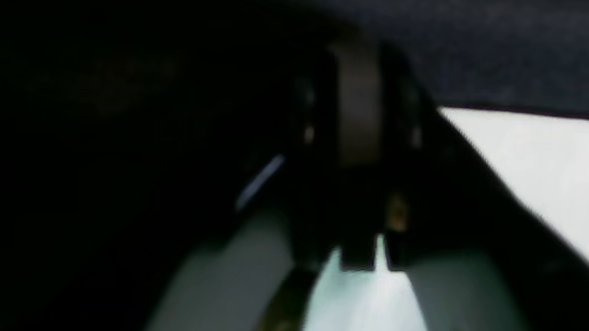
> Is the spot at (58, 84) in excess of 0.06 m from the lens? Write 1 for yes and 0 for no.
1
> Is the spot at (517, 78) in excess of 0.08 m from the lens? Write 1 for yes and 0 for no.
1
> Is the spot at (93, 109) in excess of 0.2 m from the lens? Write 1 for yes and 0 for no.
0
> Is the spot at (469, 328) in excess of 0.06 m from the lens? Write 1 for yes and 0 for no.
1
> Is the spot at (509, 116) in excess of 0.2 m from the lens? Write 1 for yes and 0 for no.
0
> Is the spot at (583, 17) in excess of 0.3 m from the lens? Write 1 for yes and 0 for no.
0
